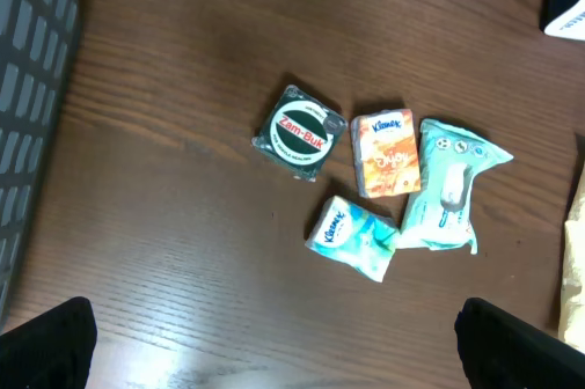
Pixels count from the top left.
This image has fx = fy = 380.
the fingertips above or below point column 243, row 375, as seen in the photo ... above
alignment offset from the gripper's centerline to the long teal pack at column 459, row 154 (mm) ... right 167 and down 48
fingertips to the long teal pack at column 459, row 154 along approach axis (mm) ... 244
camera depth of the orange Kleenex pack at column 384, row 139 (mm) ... 328
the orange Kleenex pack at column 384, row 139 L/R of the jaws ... right
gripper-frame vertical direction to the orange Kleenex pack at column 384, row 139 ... down
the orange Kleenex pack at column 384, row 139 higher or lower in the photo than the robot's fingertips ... higher
